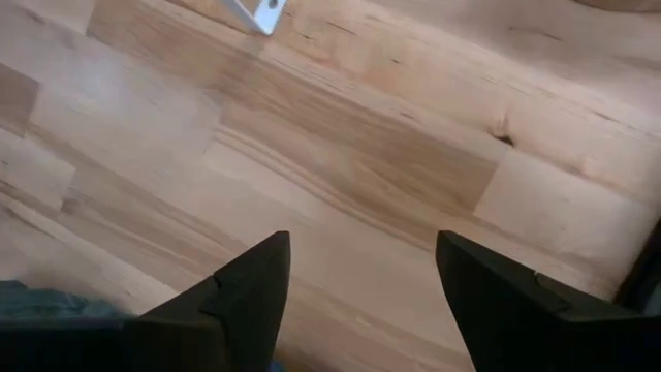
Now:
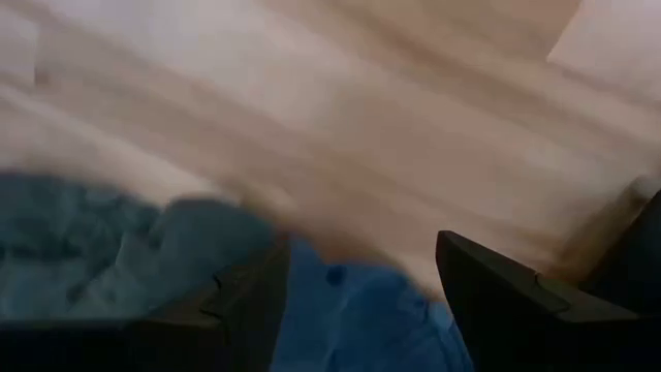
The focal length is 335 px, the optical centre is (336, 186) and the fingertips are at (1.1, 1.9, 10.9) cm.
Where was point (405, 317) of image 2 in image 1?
out of view
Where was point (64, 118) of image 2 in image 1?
[77, 240]
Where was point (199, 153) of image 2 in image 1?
[192, 277]
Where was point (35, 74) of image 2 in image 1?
[62, 205]
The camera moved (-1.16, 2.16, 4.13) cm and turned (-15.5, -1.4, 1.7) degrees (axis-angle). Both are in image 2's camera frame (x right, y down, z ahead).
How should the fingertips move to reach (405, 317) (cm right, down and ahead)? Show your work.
Match in image 1: out of view, so can't triangulate
Depth by eye ≈ 20.3 cm
Right of the camera = (x − centre x) × depth / focal length = (405 − 336) × 20.3 / 335 = 4.2 cm
Down from the camera = (y − centre y) × depth / focal length = (317 − 186) × 20.3 / 335 = 7.9 cm
Offset = (right, down, depth) − fingertips = (4.2, 7.9, 20.3) − (1.1, 1.9, 10.9) = (3.1, 6.0, 9.4) cm
If I closed now, would that point be between the fingertips? no
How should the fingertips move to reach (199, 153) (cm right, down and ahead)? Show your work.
Match in image 1: (192, 277)
Lens distortion: small
Corrected for the turn = (192, 277) rotated by (15.5, 1.4, -1.7) degrees = (208, 188)
Parallax in y = 188 − 153 = 35 px
Pixels from centre = 188 − 186 = 2 px
Depth = (focal length × move down − pixels from centre × move ahead) / parallax = (335 × 2.16 − 2 × 4.13) / 35 = (723.6 − 8.26) / 35 = 715.34 / 35 = 20.4 cm
Right of the camera = (x − centre x) × depth / focal length = (199 − 336) × 20.4 / 335 = -8.3 cm
Down from the camera = (y − centre y) × depth / focal length = (153 − 186) × 20.4 / 335 = -2.0 cm
Offset = (right, down, depth) − fingertips = (-8.3, -2.0, 20.4) − (1.1, 1.9, 10.9) = (-9.4, -3.9, 9.5) cm
If I closed now, would that point be between the fingertips? no
